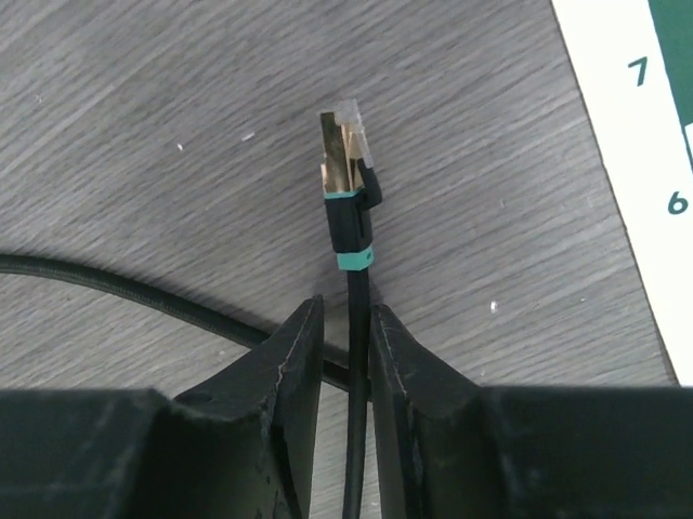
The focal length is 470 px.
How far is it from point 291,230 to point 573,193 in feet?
0.275

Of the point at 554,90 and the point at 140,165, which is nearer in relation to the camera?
the point at 554,90

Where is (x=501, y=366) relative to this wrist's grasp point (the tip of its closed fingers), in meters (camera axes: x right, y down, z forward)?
(0.052, 0.018, 0.003)

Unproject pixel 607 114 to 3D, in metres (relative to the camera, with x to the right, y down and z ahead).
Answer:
(0.070, -0.039, 0.124)

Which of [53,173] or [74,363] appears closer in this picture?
[53,173]

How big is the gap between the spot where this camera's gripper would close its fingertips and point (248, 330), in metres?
0.034

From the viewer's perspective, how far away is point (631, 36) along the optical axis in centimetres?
11.8

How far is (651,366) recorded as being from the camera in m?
0.145

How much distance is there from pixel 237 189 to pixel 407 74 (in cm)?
6.1

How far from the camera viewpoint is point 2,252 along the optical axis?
16.4 centimetres

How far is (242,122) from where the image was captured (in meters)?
0.139

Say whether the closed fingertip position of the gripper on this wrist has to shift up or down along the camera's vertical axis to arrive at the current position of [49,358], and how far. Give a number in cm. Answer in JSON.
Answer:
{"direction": "down", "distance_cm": 2.0}

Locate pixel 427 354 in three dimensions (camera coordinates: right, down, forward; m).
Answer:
(0.017, 0.020, 0.098)

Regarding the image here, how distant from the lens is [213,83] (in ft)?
0.447

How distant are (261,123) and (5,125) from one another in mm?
84

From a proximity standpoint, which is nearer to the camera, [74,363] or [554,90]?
[554,90]

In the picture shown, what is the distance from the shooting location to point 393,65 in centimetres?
12.8

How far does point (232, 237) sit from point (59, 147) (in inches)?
2.44

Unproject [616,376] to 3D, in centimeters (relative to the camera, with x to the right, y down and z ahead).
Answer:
(8.7, 3.8, 14.8)

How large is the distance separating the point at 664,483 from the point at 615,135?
0.391 ft

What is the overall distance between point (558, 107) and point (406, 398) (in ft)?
0.311

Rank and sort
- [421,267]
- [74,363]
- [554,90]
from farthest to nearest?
[74,363] → [421,267] → [554,90]

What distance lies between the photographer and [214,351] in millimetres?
165

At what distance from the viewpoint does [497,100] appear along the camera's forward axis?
12.7 cm

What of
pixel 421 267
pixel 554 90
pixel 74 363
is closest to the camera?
pixel 554 90

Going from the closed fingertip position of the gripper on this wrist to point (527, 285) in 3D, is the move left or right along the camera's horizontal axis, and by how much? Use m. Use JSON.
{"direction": "right", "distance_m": 0.057}

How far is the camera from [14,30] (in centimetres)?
13.9
